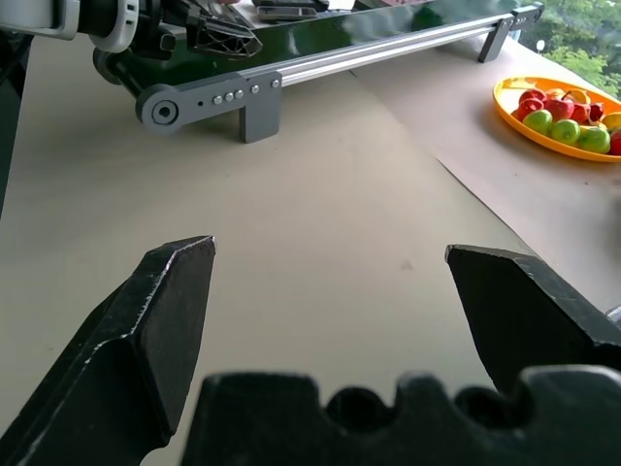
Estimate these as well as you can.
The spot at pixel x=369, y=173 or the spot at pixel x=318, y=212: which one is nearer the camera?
The spot at pixel x=318, y=212
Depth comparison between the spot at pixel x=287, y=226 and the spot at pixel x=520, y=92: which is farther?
The spot at pixel x=520, y=92
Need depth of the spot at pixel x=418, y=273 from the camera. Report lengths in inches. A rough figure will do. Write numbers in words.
Eleven inches
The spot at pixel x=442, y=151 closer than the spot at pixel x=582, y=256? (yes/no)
No
